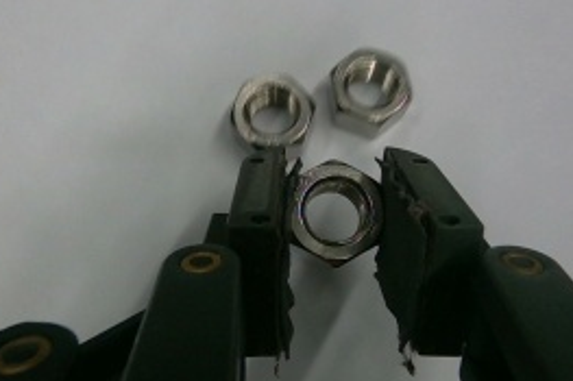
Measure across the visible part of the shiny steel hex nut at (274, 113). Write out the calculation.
True span ≈ 2.1 cm
Edges: (233, 103), (309, 122)
Apparent span = √((309 − 233)² + (122 − 103)²) = 78 px
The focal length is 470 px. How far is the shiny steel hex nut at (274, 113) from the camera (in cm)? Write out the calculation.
Distance from the camera = focal length × true span / apparent span = 470 × 2.1 / 78 = 12.7 cm
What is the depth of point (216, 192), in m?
0.131
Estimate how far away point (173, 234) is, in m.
0.128
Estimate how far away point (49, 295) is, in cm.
12.4
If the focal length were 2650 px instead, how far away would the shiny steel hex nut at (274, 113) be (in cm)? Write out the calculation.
Distance from the camera = focal length × true span / apparent span = 2650 × 2.1 / 78 = 71.3 cm
